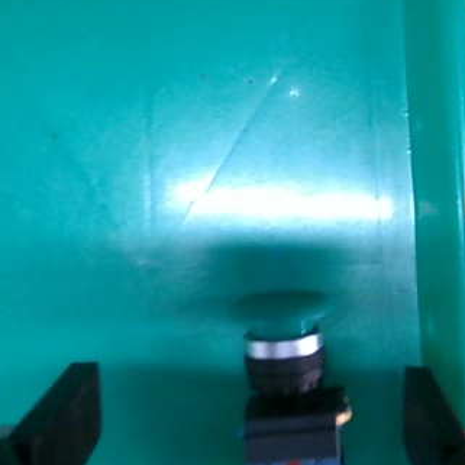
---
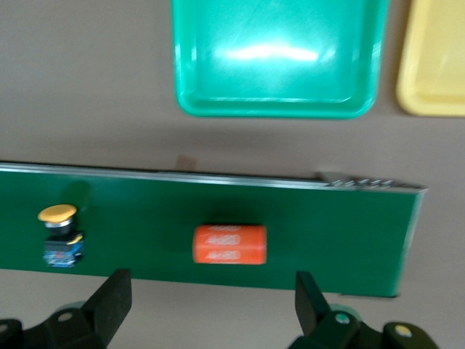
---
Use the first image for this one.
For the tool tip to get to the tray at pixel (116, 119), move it 0.061 m to the left, 0.077 m up and 0.077 m forward.
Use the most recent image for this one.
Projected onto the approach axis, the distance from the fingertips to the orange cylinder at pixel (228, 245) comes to 0.141 m.
